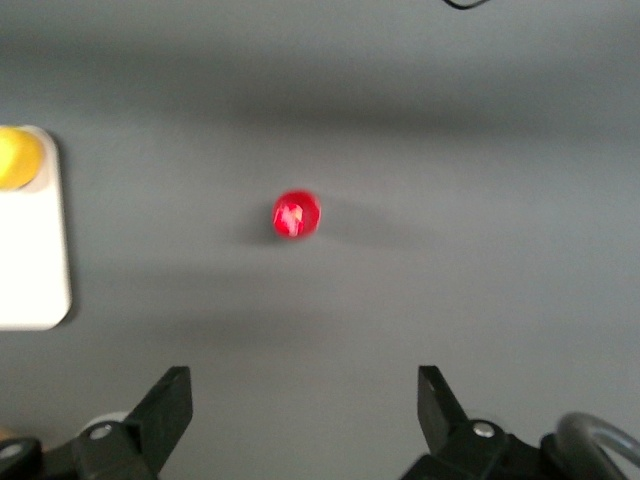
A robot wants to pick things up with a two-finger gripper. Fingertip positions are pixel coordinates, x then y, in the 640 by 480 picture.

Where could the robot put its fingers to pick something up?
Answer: [[265, 213], [320, 213]]

